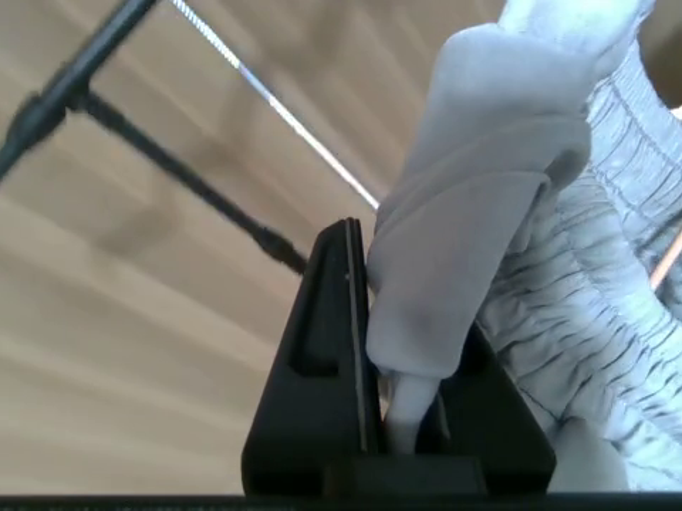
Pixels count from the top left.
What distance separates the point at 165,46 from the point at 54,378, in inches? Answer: 25 inches.
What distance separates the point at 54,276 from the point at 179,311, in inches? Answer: 9 inches.
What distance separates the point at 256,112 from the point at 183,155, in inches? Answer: 5 inches.
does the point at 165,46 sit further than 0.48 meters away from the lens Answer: Yes.
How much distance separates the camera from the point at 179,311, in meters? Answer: 0.86 meters.
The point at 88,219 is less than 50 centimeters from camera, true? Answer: No.
